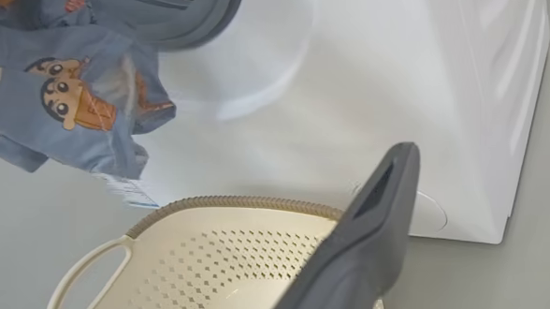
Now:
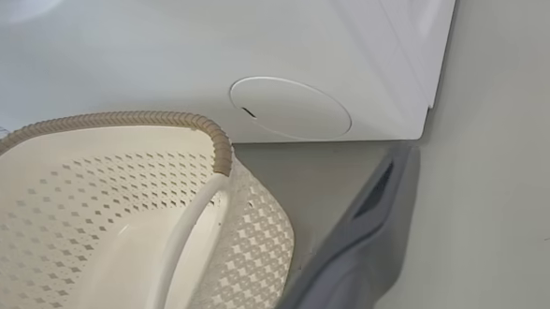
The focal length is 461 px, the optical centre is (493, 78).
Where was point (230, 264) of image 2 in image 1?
out of view
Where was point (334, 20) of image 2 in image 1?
[461, 147]
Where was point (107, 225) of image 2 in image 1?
[218, 287]
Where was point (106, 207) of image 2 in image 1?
[222, 272]
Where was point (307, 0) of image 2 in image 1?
[446, 132]
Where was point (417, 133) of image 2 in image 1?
[497, 239]
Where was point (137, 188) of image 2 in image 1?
[254, 259]
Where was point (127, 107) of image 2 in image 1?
[261, 188]
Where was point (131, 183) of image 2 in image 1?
[250, 254]
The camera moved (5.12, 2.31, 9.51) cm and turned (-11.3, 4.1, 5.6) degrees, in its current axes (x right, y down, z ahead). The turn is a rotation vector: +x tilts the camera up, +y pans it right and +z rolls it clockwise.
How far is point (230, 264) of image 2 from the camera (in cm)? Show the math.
Match in image 1: out of view, so can't triangulate
Estimated depth ≈ 31.5 cm
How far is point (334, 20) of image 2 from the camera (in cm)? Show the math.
Match in image 1: (461, 147)
Lens distortion: small
Without the rotation = (461, 147) rotated by (11.3, -4.1, -5.6) degrees = (431, 60)
Disparity in x = 431 - 334 = 97 px
Pixels from centre = 431 - 493 = -62 px
Depth = (focal length × move right - pixels from centre × move ahead) / disparity = (461 × 5.12 - (-62) × 9.51) / 97 = (2360.32 - (-589.62)) / 97 = 2949.94 / 97 = 30.4 cm
